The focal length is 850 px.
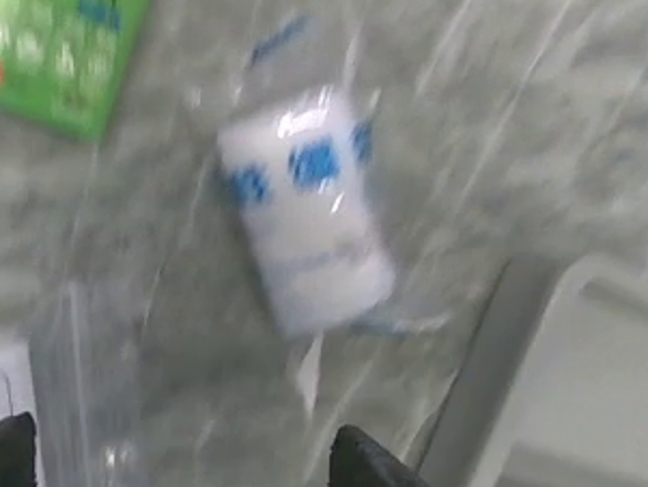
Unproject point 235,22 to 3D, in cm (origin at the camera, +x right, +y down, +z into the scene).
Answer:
(-2.3, -5.5, 22.0)

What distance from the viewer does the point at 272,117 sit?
19.8 cm

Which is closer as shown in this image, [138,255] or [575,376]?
[138,255]

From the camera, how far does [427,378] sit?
26.2 cm

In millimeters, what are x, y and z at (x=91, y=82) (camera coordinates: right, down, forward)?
(-53, -36, 190)

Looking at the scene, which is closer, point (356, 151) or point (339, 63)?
point (356, 151)

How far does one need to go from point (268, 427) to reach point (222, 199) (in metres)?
0.068

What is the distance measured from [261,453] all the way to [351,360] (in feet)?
0.125

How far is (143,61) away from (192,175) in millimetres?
31

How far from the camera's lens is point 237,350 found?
23.4cm

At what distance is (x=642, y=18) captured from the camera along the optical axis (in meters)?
0.274

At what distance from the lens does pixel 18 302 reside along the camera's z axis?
20.6 cm

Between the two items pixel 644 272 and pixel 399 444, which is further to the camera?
pixel 644 272

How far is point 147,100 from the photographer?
0.697ft

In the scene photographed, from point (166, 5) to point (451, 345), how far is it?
13.0 centimetres

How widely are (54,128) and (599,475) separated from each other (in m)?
0.216

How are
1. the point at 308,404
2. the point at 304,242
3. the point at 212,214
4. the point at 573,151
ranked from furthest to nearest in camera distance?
the point at 573,151, the point at 308,404, the point at 212,214, the point at 304,242

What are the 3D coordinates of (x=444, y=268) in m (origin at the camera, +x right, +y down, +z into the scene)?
(0.035, 0.008, 0.258)

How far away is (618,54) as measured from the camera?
0.895ft

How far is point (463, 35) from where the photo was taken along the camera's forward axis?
249mm

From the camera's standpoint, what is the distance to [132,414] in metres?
0.223

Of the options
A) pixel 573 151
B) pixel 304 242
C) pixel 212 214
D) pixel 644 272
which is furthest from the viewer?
pixel 644 272
